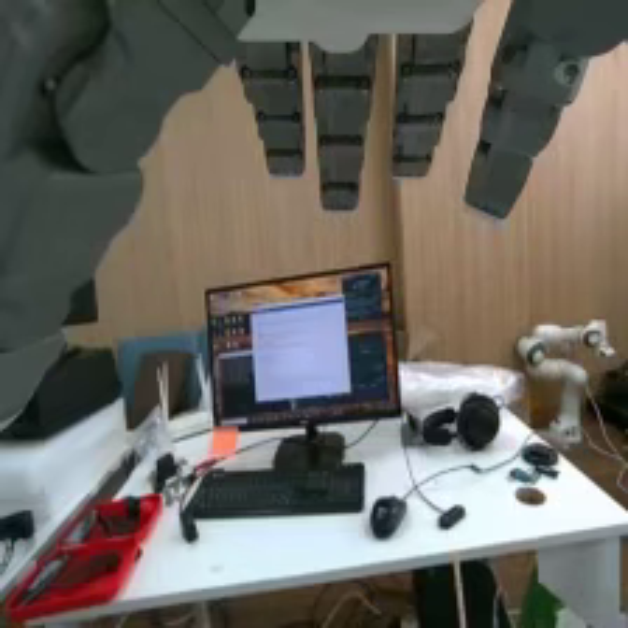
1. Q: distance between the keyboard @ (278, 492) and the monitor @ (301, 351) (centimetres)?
About 28.7 cm
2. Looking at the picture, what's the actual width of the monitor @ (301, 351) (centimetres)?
About 50.6 cm
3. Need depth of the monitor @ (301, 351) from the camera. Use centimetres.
About 107.1 cm
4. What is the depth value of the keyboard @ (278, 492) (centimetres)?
About 93.6 cm
